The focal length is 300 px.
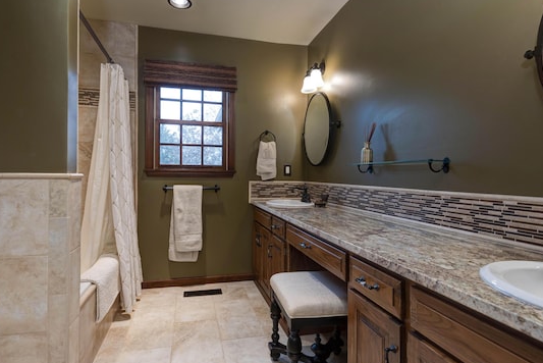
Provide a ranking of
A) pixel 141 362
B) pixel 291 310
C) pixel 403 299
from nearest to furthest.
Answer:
pixel 403 299, pixel 291 310, pixel 141 362

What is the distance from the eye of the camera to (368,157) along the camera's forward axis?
196 cm

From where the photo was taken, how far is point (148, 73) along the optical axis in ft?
9.19

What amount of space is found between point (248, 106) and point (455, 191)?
2196 millimetres

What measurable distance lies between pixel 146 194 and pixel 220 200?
2.32ft

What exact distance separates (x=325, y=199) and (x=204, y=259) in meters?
1.41

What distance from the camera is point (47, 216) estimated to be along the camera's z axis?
4.23ft

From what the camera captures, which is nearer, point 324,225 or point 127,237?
point 324,225

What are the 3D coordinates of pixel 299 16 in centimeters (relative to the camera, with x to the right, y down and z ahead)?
(25, -148, 260)

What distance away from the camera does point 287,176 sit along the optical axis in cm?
320

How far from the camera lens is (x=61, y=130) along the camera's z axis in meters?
1.31

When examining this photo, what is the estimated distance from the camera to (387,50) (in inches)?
73.1

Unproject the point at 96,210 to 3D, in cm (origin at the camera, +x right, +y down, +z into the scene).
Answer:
(-132, 22, 228)

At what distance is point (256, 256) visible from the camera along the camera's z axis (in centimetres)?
295

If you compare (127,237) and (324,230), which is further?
(127,237)

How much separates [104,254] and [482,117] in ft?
8.46

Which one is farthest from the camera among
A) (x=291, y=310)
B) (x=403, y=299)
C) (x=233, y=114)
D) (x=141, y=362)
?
(x=233, y=114)

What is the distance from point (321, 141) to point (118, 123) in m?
1.71

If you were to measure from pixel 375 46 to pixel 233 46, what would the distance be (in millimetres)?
1590

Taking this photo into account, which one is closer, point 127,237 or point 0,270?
point 0,270

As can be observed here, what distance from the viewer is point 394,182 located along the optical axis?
1.79 m

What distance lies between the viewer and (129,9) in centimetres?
253

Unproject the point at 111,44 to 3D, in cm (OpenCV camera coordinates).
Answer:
(-149, -128, 276)
